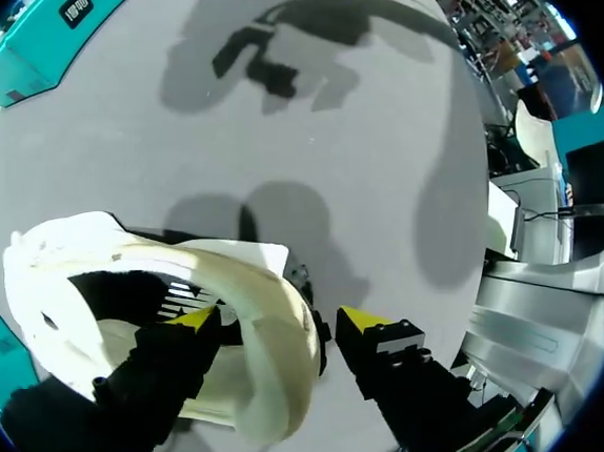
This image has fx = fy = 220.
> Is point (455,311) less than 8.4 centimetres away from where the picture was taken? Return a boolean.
false
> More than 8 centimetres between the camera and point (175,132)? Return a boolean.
true
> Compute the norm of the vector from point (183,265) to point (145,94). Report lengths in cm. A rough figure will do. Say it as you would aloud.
nineteen centimetres
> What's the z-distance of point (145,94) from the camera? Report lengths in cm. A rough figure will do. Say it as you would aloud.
fourteen centimetres
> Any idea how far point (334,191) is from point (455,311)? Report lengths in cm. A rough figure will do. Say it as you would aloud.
twenty-one centimetres
